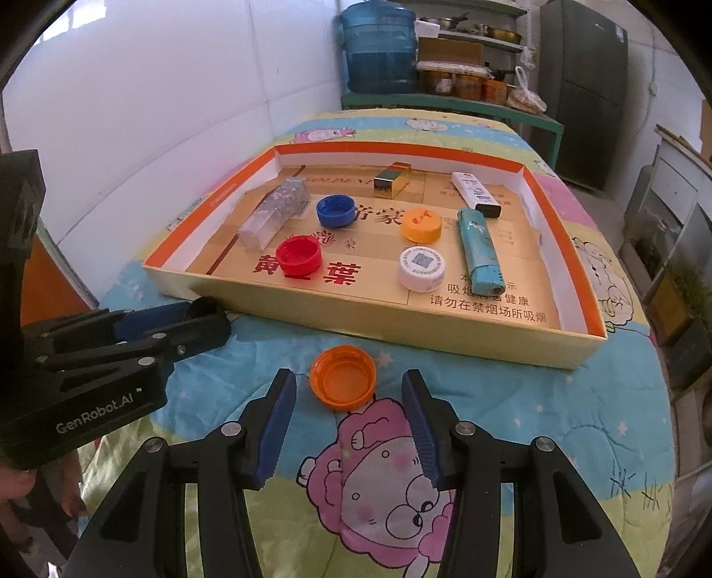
In reality, the orange lid near (342, 376) is 3.1 cm wide.
From the lens, the orange lid near (342, 376) is about 12.9 cm away.
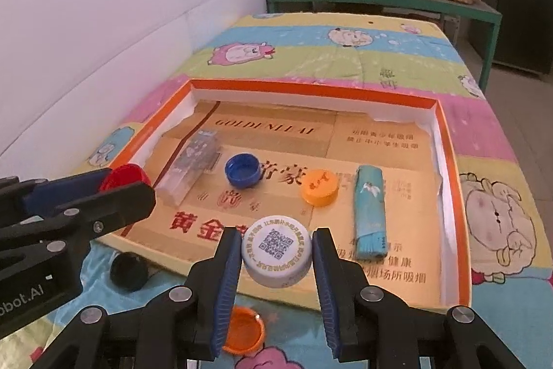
In reality, the orange cap near (321, 184) is 2.9 cm wide.
From the lens, the QR code near (275, 243) is about 11.9 cm away.
